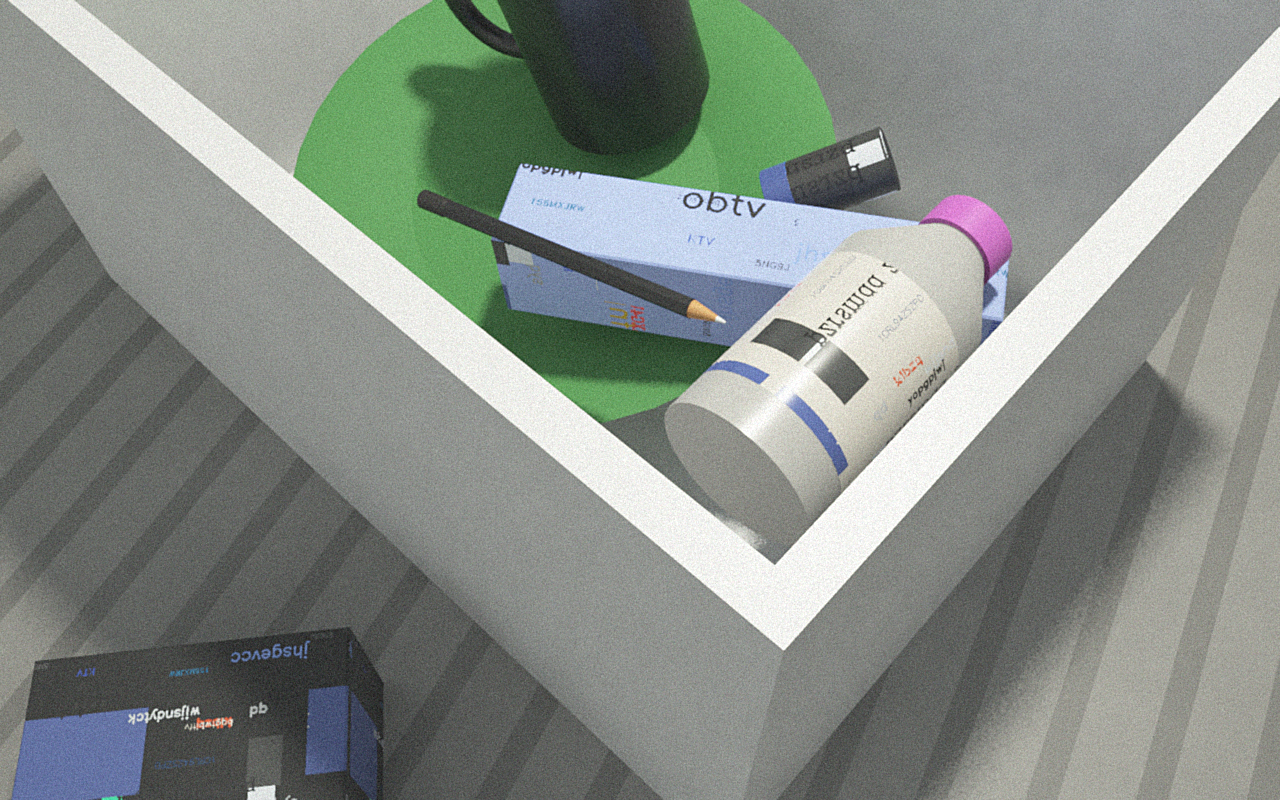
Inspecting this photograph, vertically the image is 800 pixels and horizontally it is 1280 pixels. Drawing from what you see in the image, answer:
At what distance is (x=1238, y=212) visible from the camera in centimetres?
44.6

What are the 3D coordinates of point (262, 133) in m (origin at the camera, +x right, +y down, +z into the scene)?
(-0.187, -0.132, 0.573)

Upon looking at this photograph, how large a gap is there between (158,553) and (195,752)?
13.2 cm

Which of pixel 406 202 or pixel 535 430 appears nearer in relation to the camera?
pixel 535 430

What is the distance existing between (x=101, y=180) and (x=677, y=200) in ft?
0.700

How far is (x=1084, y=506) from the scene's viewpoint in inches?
19.70

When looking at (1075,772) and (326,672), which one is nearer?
(326,672)

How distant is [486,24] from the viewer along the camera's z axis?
19.85 inches

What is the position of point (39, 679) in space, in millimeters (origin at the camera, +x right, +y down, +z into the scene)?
(-207, 96, 399)

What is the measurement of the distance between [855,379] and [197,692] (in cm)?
24.6

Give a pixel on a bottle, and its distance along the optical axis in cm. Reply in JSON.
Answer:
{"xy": [838, 368], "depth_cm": 33.4}

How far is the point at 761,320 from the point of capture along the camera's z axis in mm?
357

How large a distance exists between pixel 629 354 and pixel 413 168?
140 mm

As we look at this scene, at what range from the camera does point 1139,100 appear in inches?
17.20

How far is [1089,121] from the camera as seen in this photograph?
459 mm

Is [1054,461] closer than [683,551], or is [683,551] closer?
[683,551]

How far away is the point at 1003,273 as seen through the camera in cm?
40.2

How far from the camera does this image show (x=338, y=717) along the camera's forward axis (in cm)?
39.1
